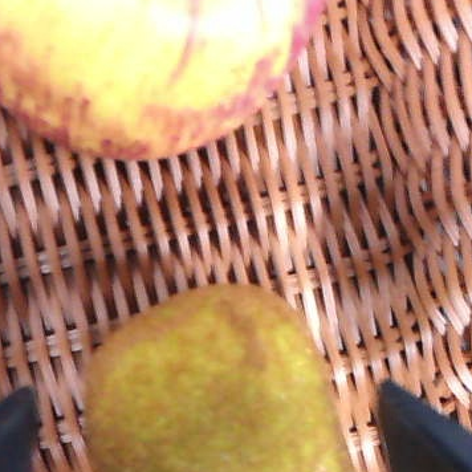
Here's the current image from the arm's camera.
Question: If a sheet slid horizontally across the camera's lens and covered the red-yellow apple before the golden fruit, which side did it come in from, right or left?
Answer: Left.

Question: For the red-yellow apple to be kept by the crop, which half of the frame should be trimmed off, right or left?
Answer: Right.

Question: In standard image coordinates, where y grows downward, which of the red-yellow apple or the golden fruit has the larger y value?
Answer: The golden fruit.

